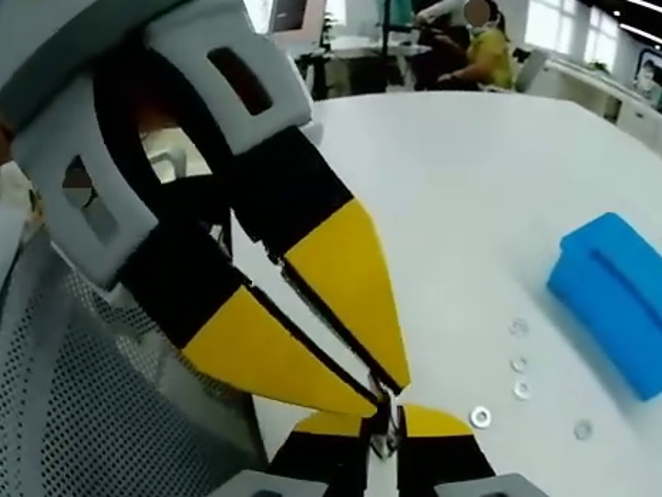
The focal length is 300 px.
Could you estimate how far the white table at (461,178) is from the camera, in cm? 35.8 centimeters.
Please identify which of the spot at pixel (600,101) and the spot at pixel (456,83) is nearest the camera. The spot at pixel (456,83).
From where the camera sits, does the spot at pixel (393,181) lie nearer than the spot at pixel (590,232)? No.
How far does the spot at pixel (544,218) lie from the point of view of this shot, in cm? 29.0 centimeters.
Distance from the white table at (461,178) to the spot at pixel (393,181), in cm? 9.2 centimeters.
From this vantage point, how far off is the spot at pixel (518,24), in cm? 256.9 centimeters.
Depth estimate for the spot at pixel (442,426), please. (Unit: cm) 7.4 centimeters.
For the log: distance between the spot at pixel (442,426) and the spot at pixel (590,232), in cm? 25.8 centimeters.
